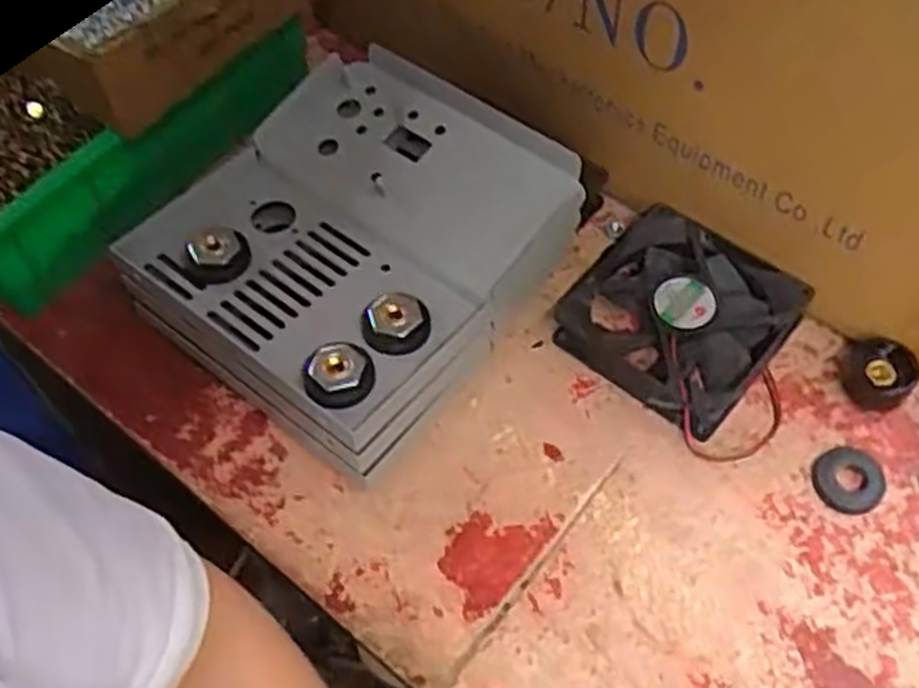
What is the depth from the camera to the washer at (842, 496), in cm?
41.8
